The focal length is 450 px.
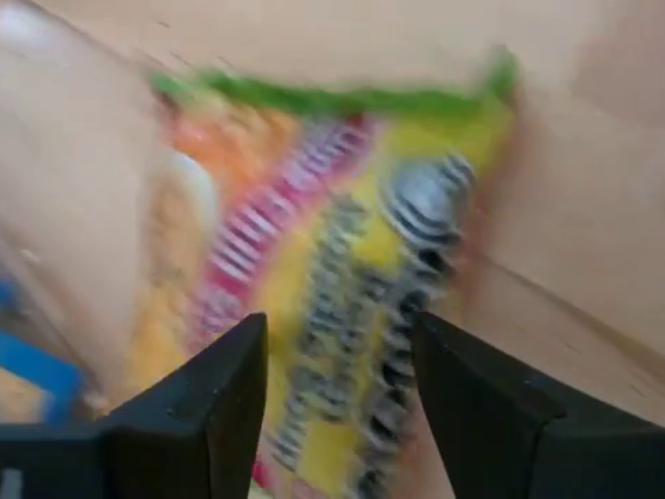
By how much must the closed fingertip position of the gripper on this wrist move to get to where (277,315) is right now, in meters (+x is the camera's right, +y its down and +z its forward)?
(-0.018, -0.002, 0.011)

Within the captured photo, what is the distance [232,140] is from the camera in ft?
0.44

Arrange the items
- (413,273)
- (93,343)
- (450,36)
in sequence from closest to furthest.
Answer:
(413,273) → (450,36) → (93,343)

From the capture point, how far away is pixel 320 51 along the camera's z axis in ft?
0.52

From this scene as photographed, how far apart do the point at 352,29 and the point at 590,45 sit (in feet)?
0.23

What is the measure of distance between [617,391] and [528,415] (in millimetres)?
68

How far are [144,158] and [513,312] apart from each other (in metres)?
0.17

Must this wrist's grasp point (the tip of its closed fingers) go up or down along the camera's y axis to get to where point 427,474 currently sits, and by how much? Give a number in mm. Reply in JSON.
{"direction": "down", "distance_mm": 48}

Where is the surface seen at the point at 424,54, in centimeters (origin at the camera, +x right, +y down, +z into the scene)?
(2.8, -6.0, 13.9)

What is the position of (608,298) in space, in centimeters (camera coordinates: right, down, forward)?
(6.8, 1.2, 11.5)

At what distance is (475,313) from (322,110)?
0.238 feet

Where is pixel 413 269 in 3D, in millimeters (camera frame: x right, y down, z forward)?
(19, 5, 111)

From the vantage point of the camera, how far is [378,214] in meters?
0.11

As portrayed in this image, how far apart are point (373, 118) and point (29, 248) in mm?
242

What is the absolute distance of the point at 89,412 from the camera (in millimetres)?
219

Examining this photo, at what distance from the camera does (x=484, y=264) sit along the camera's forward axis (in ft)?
0.43

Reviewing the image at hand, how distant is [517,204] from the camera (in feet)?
0.41

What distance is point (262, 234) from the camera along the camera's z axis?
0.12 m

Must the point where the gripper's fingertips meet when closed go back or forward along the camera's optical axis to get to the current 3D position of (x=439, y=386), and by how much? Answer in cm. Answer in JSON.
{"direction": "back", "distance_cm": 1.9}

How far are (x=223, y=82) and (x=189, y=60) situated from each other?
63 mm

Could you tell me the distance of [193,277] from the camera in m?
0.14

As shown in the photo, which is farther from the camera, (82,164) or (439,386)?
(82,164)

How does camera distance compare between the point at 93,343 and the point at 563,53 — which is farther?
the point at 93,343

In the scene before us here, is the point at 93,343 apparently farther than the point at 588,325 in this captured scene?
Yes

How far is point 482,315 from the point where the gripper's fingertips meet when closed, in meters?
0.04

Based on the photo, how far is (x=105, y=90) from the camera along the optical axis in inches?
8.74

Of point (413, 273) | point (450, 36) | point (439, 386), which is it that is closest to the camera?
point (439, 386)
